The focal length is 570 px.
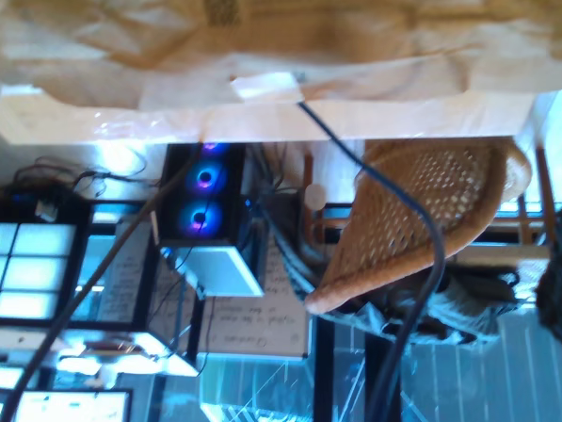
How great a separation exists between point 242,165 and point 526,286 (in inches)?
42.96

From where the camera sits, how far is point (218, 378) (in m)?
2.92

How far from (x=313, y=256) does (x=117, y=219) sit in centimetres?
115.6

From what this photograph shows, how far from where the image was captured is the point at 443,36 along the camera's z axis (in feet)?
1.63

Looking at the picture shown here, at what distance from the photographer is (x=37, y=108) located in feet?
2.84

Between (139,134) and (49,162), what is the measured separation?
170.9cm

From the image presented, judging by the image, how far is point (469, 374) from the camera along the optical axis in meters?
3.04

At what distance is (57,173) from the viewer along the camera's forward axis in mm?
2498

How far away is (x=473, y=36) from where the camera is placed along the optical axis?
49.5cm

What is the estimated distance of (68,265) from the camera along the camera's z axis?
2596 millimetres

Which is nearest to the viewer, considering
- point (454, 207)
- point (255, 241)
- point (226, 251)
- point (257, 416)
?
point (454, 207)

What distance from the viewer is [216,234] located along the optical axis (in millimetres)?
1725

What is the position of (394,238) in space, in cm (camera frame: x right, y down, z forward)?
(23.8, 5.8, 120.2)

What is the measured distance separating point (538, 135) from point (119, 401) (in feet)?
5.46

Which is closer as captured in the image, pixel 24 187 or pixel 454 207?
pixel 454 207

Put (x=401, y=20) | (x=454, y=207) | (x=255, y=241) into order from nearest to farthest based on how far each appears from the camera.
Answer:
(x=401, y=20)
(x=454, y=207)
(x=255, y=241)

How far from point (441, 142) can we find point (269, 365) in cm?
190.8

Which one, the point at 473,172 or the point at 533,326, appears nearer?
the point at 473,172

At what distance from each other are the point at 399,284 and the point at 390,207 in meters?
0.69

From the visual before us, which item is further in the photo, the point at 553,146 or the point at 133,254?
the point at 133,254

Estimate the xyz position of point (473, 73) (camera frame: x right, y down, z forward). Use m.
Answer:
(0.174, -0.124, 0.527)

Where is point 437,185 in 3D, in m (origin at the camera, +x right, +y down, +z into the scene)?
(0.345, -0.057, 1.274)

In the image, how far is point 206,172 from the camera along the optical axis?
1.83m
